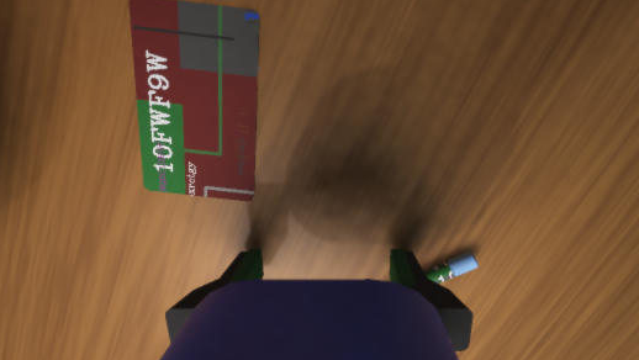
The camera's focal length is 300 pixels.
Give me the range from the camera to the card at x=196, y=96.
~5.4 inches.

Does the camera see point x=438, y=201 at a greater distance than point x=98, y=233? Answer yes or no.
No.

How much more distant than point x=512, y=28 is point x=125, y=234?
~2.0 inches.

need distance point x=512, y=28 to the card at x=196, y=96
~5.5 inches.

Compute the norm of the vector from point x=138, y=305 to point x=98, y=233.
~1.8 inches.

